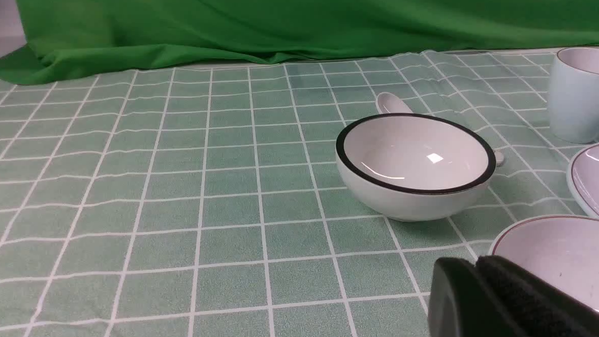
Query: Give me the depth of point (115, 190). (in mm) Answer in a sentence.
Result: It's about 383 millimetres away.
Query: Compute the norm of the vector from point (13, 334) to point (507, 0). (in mm) Tell me briefly.
Result: 658 millimetres
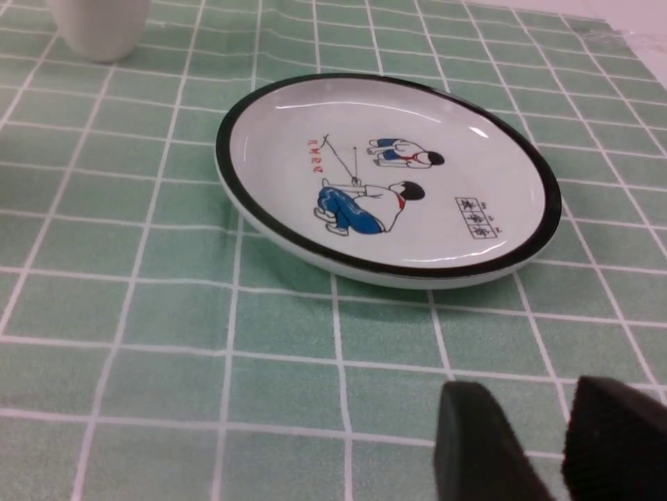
Query: Give me the depth of point (271, 210). (in mm) Answer in a sentence.
Result: It's about 331 millimetres away.
Query: Compute the norm of the vector from point (271, 210) to point (561, 167). (in mm) Tell me briefly.
Result: 208 millimetres
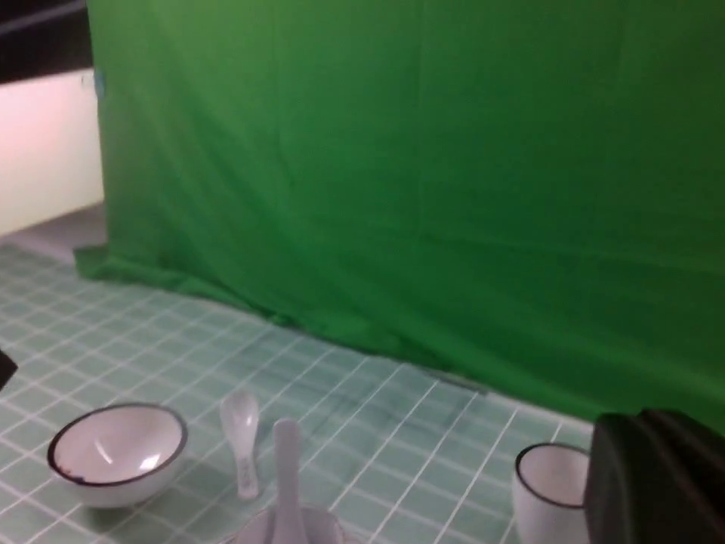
Query: Give me the depth of point (449, 83). (in mm) Answer in a sentence.
Result: It's about 702 millimetres away.
Query: Compute the norm of the vector from point (449, 83) to point (213, 397). (in mm) Tell me briefly.
Result: 413 millimetres
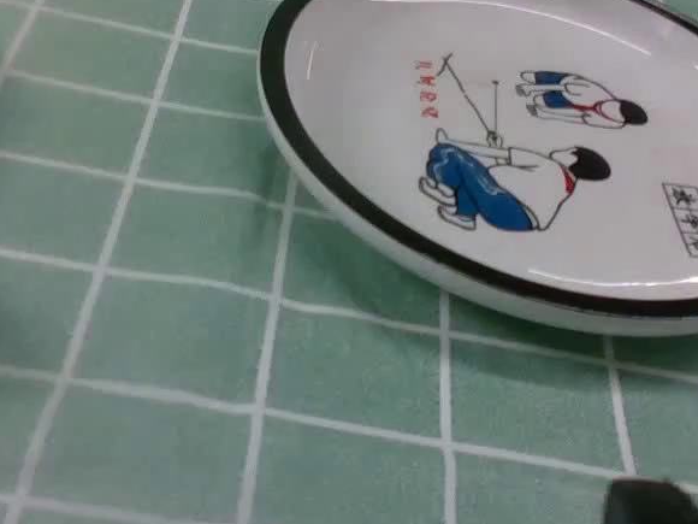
Query: Give me the depth of point (119, 465). (in mm) Answer in a sentence.
Result: It's about 251 millimetres away.
Query: Compute the norm of the vector from point (207, 221) to point (625, 16). (in mm) Tell me briefly.
Result: 196 millimetres
